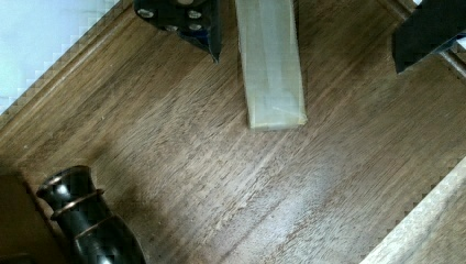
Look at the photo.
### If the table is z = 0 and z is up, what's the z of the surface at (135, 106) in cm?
roughly 0.0 centimeters

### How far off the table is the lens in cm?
roughly 21.6 centimeters

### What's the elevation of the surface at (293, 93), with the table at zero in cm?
roughly 3.2 centimeters

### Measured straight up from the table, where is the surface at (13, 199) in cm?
roughly 2.1 centimeters

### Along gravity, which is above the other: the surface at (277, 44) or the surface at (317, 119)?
the surface at (277, 44)

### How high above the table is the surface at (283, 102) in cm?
roughly 3.2 centimeters

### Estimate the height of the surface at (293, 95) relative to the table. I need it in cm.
roughly 3.2 centimeters

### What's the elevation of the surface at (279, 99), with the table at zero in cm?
roughly 3.2 centimeters

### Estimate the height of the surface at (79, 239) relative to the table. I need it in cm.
roughly 7.1 centimeters

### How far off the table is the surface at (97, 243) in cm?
roughly 7.0 centimeters

